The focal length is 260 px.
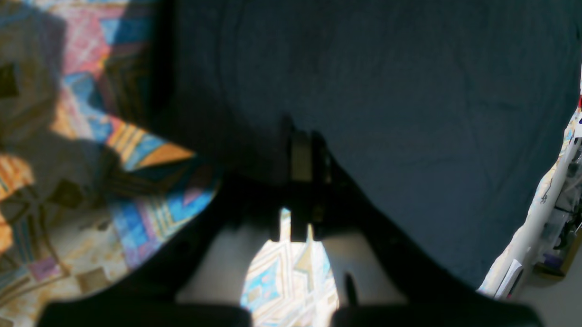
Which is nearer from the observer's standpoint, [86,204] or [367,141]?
[86,204]

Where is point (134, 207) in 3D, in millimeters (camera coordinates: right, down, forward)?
(-53, 15, 88)

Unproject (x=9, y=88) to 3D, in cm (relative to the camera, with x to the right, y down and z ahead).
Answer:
(-6.8, -1.8, 6.3)

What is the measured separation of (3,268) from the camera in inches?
2.88

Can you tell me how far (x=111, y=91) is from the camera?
0.074 meters

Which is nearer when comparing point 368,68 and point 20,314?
point 20,314

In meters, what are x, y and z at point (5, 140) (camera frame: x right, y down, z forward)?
(-0.071, -0.006, 0.065)

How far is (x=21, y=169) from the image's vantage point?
68 mm

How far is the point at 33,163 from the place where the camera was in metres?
0.069

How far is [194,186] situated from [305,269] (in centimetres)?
9.5

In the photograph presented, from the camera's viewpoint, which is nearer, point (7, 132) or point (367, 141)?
point (7, 132)

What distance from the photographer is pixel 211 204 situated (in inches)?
3.10

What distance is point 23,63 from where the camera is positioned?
62mm

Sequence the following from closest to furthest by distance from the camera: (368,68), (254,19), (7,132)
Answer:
(7,132) < (254,19) < (368,68)

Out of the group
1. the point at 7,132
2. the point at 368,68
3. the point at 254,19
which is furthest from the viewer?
the point at 368,68

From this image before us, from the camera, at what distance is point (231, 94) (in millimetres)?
90

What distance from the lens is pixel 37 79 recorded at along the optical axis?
0.212ft

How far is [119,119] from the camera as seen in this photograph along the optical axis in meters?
0.077

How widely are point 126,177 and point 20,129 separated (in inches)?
1.08

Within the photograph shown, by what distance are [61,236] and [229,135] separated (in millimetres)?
59

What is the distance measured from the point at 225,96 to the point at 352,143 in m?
0.077

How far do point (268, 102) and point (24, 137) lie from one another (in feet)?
0.233

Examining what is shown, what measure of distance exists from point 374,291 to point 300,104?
7.7 centimetres
